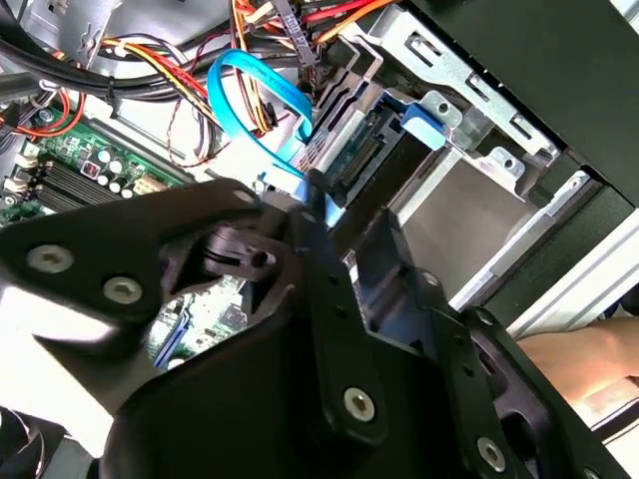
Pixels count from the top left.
Question: Tell me the depth offset from point (387, 292) to point (623, 216). [cm] Answer in JSON.
Answer: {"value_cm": 2.7}

Question: Tell me the depth offset from point (222, 351) to point (621, 347). [cm] Answer in JSON.
Answer: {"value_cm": 33.2}

Question: Tell me the depth offset from point (354, 370) to point (624, 276). [cm] Answer in JSON.
Answer: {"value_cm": 31.5}

Question: Estimate depth: point (415, 443). [cm] Answer in JSON.
Answer: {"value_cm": 7.0}

Question: Find the real distance, not the image one, between point (222, 351) and point (354, 370). [cm] Answer in JSON.
Answer: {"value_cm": 2.5}

Question: Work out how far point (624, 276) is from point (387, 292). [cm] Answer in JSON.
Answer: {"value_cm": 38.6}

